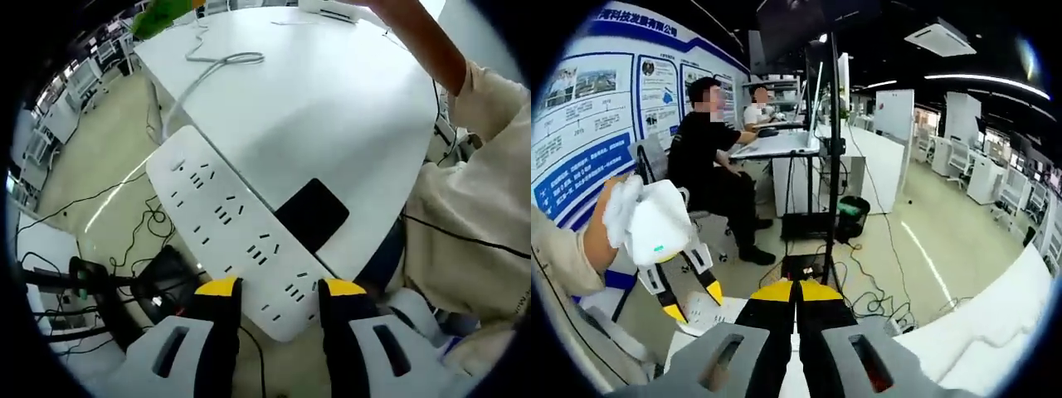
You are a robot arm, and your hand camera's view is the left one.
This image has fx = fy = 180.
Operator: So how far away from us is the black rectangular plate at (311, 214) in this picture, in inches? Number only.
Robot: 6.0
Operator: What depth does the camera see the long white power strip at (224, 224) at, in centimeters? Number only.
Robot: 13.4
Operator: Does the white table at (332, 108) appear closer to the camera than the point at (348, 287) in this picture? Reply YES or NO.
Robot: NO
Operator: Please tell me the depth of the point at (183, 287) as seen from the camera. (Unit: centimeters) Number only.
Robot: 69.4
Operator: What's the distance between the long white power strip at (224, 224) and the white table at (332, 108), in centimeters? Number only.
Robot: 19.9
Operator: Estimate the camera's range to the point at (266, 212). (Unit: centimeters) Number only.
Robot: 13.7
